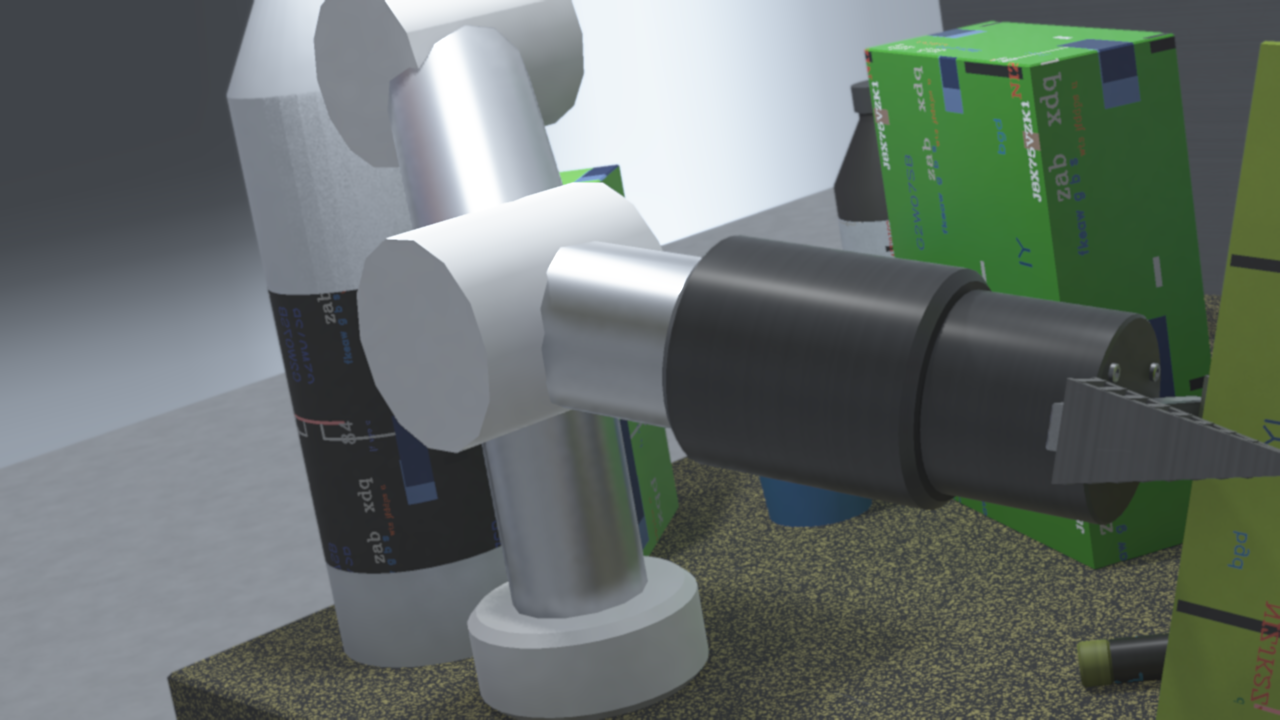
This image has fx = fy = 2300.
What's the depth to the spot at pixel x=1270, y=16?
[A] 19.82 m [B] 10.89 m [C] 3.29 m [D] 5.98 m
C
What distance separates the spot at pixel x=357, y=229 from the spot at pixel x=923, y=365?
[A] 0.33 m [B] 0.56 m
A
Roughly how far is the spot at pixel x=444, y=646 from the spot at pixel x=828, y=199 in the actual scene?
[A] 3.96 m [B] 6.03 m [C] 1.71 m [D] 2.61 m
B
